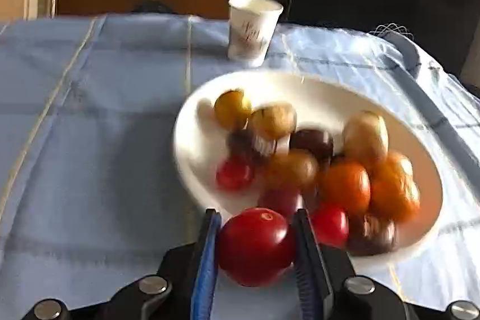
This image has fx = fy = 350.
- how wide the red cherry tomato located at [236, 174] is in metres?
- 0.03 m
- How distant is the paper cup located at [252, 17] from the white plate located at [323, 103] in metres?
- 0.15 m
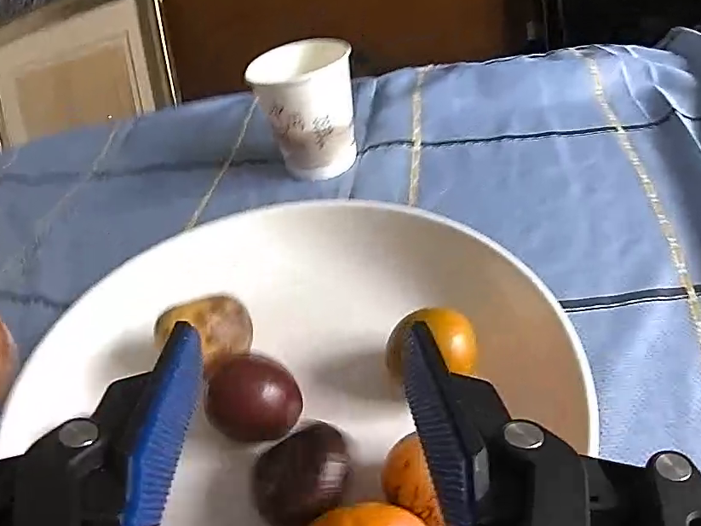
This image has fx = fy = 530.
- how wide the paper cup located at [302, 83] is in metres?
- 0.06 m
- How distant is the paper cup located at [302, 83] from the dark purple fruit located at [302, 472] in metres?
- 0.24 m
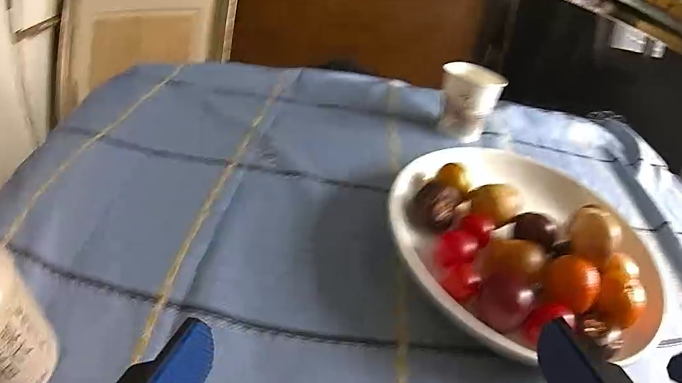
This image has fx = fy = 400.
- How distant is the dark wrinkled fruit located at [432, 210] from the red cherry tomato located at [453, 248] in metres?
- 0.04 m
